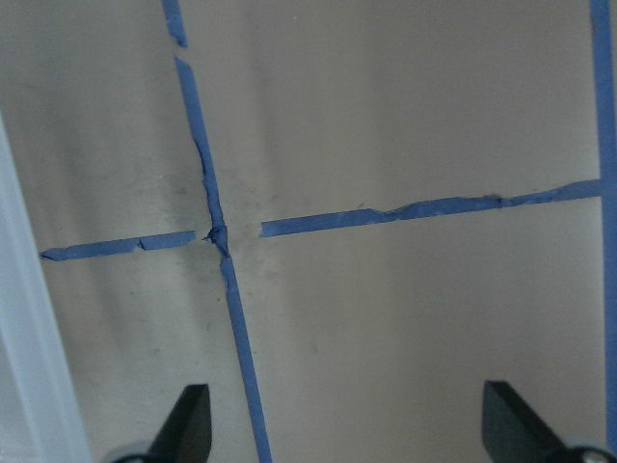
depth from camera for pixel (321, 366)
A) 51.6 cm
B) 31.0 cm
B) 31.0 cm

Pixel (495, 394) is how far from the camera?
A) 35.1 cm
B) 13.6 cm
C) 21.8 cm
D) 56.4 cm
B) 13.6 cm

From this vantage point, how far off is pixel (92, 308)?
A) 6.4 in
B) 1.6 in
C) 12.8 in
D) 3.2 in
C) 12.8 in

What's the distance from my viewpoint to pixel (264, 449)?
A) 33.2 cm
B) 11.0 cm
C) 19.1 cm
A) 33.2 cm

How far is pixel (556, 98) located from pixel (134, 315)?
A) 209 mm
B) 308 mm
B) 308 mm

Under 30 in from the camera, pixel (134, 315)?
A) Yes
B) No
A) Yes

